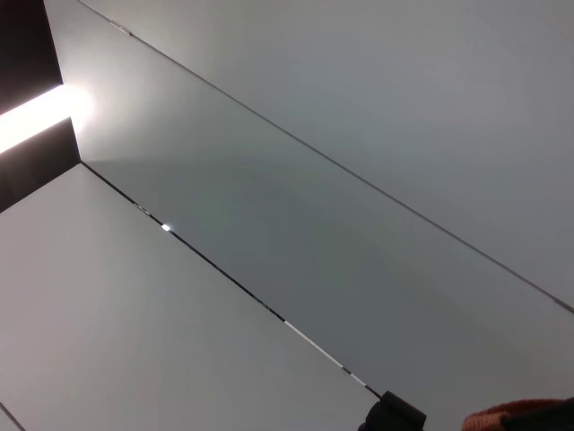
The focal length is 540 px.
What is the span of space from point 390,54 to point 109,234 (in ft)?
2.42

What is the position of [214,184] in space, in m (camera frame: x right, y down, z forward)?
(-0.128, -0.053, 0.884)

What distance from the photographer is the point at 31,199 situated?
1.12m

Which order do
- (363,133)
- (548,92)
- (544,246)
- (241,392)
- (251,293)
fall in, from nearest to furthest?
(548,92)
(544,246)
(363,133)
(241,392)
(251,293)

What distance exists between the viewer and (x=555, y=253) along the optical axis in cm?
54.3

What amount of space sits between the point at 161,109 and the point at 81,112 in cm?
27.2

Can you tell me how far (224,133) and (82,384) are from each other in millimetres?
474

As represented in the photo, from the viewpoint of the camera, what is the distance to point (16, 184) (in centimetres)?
278.3

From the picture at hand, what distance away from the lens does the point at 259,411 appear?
0.89 metres

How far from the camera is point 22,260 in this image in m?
1.03

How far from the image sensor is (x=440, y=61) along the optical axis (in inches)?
19.80

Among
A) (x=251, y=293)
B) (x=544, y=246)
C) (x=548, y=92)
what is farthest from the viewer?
(x=251, y=293)

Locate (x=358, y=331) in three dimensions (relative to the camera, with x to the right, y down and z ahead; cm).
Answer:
(10.3, 18.2, 85.9)

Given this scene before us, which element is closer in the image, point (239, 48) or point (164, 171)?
point (239, 48)

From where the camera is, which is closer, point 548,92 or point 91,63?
point 548,92

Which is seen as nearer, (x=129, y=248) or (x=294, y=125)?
(x=294, y=125)

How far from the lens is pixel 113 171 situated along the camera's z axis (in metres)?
1.10

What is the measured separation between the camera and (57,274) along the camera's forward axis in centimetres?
101.5

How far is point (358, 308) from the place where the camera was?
824mm

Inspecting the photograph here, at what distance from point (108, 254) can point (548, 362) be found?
30.67 inches

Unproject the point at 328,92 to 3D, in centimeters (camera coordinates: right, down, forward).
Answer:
(4.0, -14.0, 61.3)

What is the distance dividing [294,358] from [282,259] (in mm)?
191

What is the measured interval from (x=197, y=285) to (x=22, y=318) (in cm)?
30.3
